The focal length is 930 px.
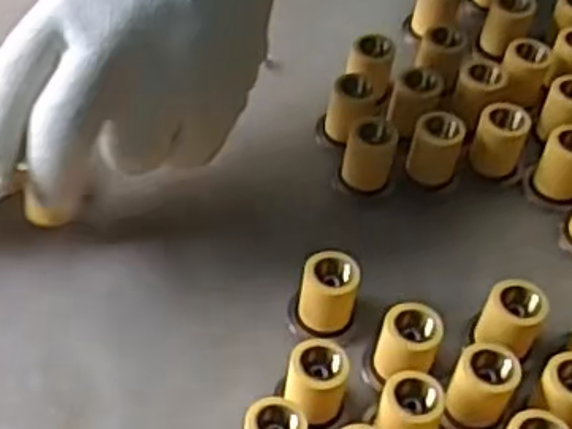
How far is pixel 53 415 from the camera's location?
358 mm

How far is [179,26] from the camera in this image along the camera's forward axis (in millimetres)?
354

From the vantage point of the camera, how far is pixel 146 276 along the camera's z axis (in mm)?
408

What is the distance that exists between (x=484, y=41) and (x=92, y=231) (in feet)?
0.777

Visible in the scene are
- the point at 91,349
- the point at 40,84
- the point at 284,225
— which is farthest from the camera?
the point at 284,225

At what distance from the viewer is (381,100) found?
477mm

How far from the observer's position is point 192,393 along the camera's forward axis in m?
0.371

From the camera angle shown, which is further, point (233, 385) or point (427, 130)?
point (427, 130)

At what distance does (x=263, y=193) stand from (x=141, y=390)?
118mm

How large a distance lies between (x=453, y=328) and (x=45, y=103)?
0.641ft

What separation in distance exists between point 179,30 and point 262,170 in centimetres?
11.1

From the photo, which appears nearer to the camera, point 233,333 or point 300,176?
point 233,333

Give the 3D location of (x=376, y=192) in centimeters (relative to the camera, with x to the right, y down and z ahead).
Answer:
(4.2, -1.0, 44.9)

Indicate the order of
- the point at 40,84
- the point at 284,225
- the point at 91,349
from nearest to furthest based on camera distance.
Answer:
the point at 40,84 < the point at 91,349 < the point at 284,225

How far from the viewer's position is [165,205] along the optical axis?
43.2cm

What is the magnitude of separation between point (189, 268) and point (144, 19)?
118mm

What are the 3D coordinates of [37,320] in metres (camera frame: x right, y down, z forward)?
(-0.106, 0.045, 0.387)

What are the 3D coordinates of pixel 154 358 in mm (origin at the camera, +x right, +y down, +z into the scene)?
(-55, 60, 381)

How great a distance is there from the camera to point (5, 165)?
13.74 inches

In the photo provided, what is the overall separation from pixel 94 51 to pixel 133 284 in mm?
111

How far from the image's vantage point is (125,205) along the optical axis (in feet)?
1.406

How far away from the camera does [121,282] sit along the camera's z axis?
40.4 cm

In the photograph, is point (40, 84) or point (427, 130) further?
point (427, 130)
